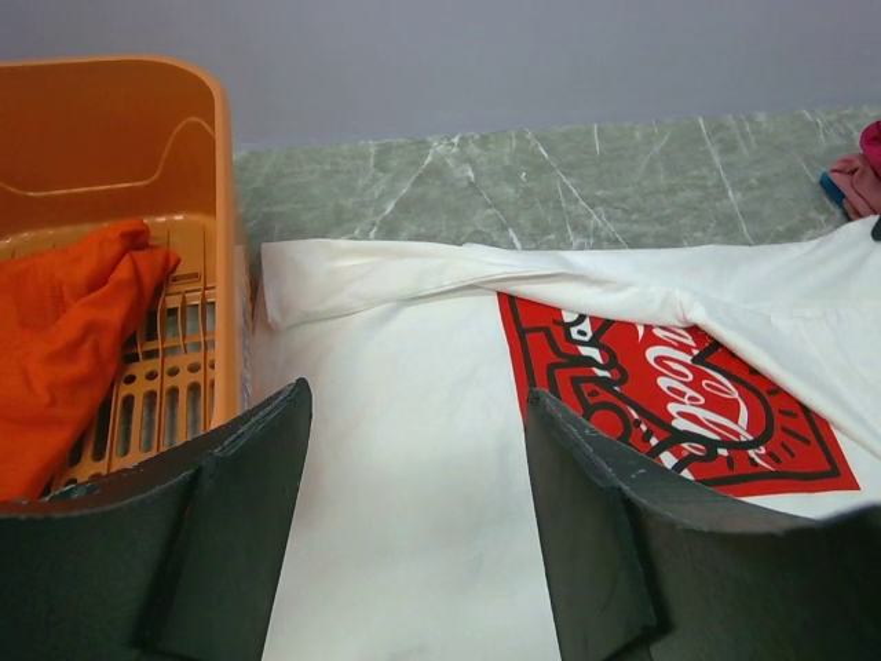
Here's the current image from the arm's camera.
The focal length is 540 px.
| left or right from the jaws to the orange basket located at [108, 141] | left |
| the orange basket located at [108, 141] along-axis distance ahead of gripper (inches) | 12.2 |
